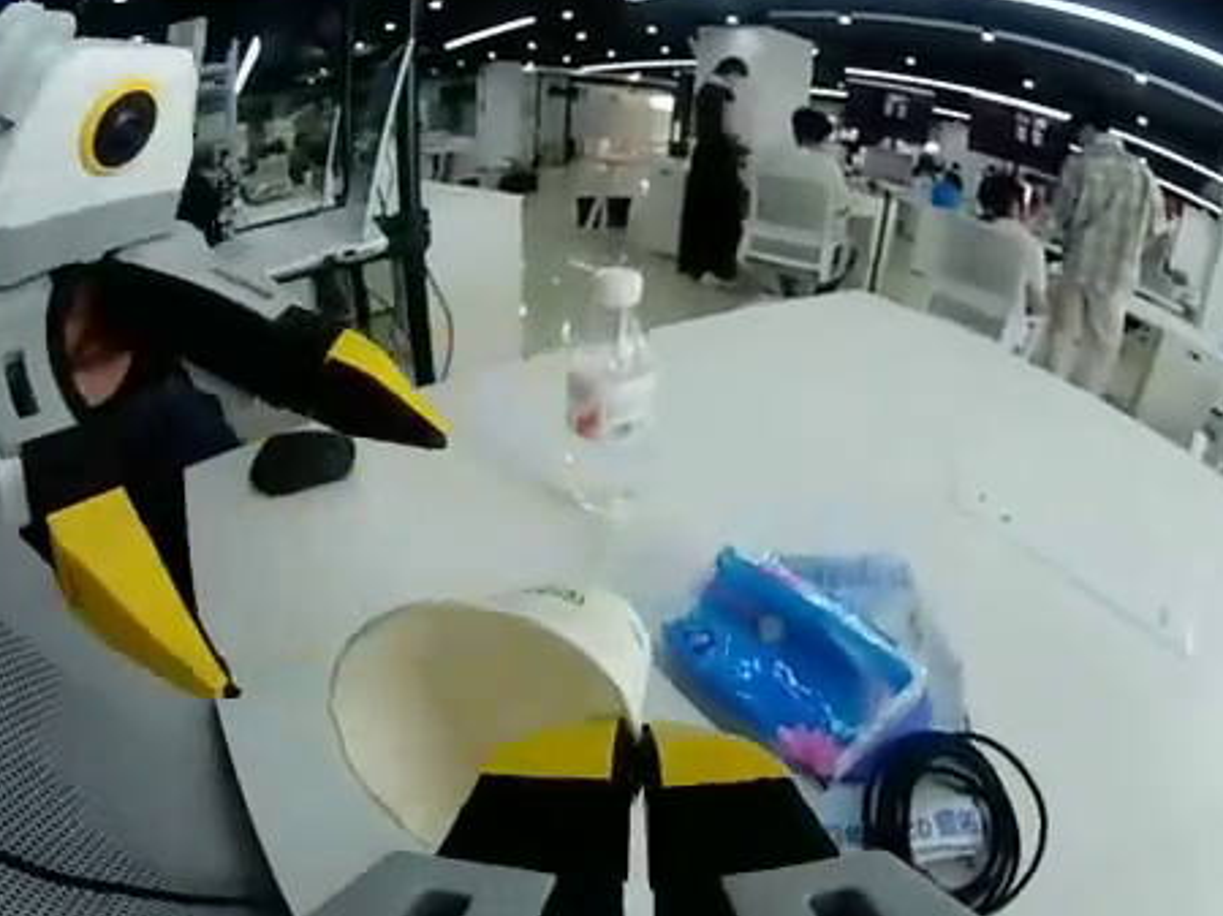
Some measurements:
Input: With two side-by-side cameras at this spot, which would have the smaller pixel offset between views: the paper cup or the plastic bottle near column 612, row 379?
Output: the plastic bottle
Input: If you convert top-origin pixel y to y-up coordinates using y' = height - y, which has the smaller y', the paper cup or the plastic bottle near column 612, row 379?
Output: the paper cup
